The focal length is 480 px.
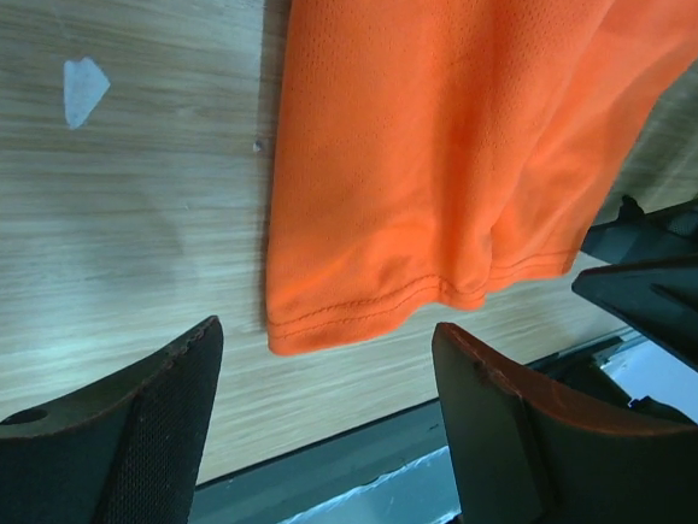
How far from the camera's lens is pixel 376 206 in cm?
16.3

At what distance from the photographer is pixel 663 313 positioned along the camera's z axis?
23.9cm

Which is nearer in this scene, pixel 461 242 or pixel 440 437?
pixel 461 242

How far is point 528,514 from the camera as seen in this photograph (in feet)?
0.254

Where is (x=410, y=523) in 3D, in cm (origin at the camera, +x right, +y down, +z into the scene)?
(9.0, 38.6, 69.0)

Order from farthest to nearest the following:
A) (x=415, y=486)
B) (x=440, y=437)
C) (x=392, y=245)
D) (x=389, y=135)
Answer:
(x=415, y=486) → (x=440, y=437) → (x=392, y=245) → (x=389, y=135)

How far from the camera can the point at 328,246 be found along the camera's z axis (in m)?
0.165

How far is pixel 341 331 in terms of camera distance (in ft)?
0.645

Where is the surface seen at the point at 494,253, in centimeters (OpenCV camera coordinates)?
(6.7, -0.4, 21.7)

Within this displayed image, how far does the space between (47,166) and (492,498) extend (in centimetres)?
12.2

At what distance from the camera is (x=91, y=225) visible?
0.125 metres

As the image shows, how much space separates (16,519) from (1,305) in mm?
93

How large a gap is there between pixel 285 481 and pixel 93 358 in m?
0.206

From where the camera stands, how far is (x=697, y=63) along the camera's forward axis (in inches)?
9.39

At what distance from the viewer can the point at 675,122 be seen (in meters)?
0.272

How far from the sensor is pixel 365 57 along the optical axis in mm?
125

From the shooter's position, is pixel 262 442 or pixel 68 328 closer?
pixel 68 328

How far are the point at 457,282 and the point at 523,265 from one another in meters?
0.055

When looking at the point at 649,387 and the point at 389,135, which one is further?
the point at 649,387

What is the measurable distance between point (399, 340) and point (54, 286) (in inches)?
7.25

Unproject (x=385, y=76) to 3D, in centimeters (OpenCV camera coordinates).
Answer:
(1.0, -5.2, 13.2)

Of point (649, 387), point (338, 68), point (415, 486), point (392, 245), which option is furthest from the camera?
point (649, 387)

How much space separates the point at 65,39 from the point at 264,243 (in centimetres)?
8.4
